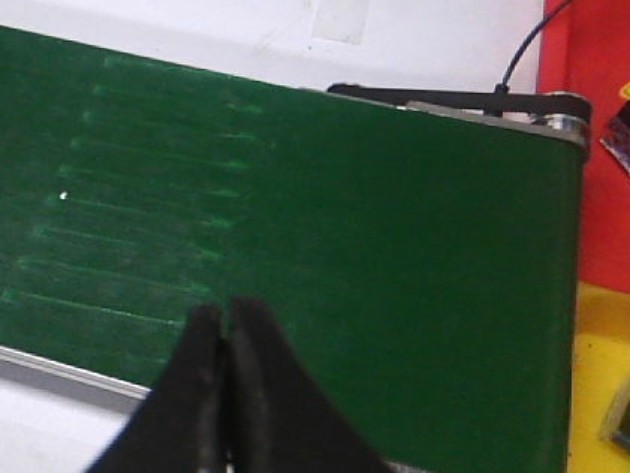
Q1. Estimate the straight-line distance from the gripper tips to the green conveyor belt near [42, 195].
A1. About 21.7 cm straight-line.

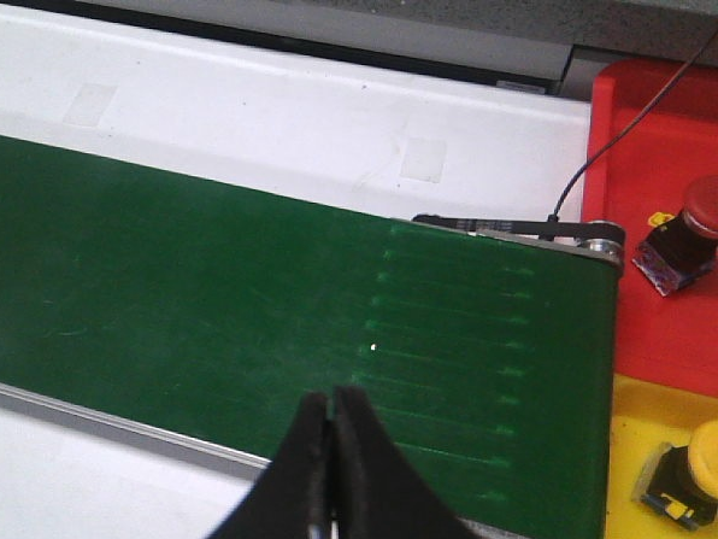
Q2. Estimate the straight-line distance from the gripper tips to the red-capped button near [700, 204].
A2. About 30.3 cm straight-line.

